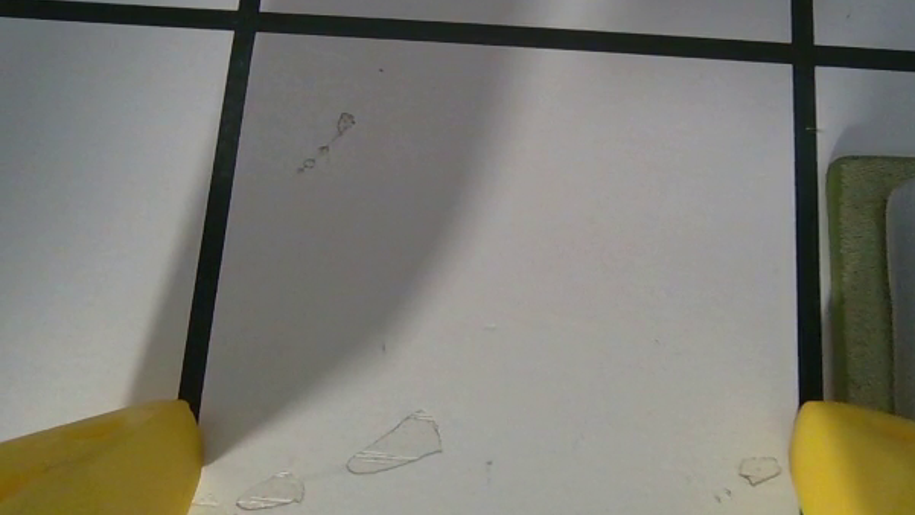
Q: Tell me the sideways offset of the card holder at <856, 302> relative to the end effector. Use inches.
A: 2.3 inches right or so.
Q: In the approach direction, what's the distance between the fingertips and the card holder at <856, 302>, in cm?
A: Roughly 1.3 centimetres ahead of the tips.
